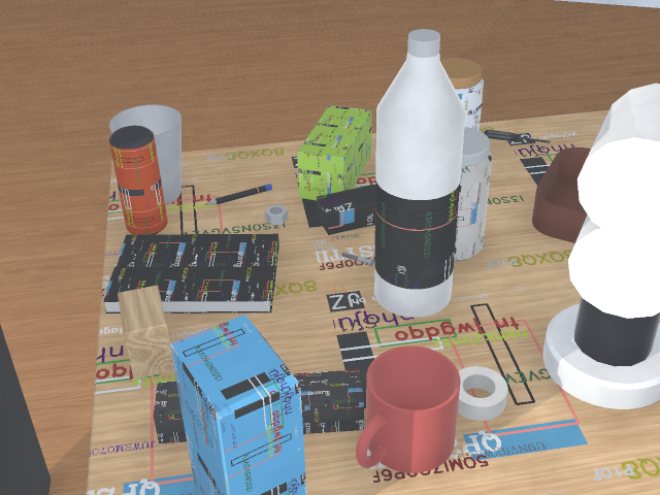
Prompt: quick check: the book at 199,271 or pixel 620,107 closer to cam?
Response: Pixel 620,107

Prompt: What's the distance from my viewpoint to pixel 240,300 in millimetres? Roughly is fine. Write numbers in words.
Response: Nine hundred sixty-five millimetres

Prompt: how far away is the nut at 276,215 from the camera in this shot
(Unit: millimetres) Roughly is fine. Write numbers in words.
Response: One thousand one hundred eight millimetres

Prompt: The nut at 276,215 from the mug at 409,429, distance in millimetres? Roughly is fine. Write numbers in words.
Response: Four hundred twenty-eight millimetres

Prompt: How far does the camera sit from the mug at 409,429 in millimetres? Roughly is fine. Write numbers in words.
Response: Seven hundred fifty-six millimetres

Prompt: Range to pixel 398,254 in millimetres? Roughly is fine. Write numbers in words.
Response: Nine hundred eighteen millimetres

